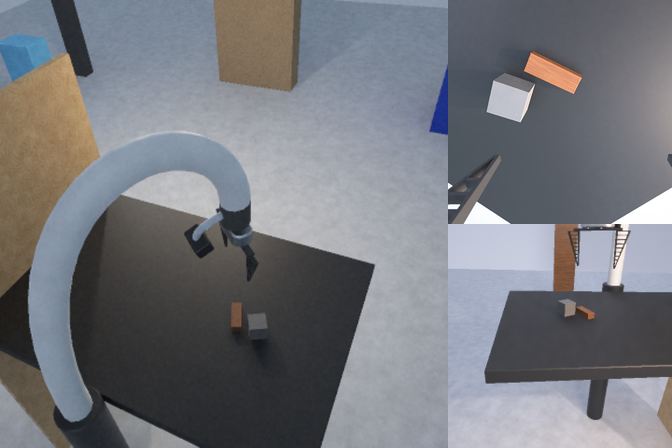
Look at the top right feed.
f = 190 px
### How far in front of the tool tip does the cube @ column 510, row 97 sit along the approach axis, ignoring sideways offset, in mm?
103 mm

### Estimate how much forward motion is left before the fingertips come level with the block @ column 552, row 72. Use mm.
126 mm

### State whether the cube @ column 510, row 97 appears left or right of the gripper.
left

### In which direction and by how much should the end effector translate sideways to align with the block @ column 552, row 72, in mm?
left: 35 mm

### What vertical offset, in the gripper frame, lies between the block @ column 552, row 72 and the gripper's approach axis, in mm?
up: 23 mm

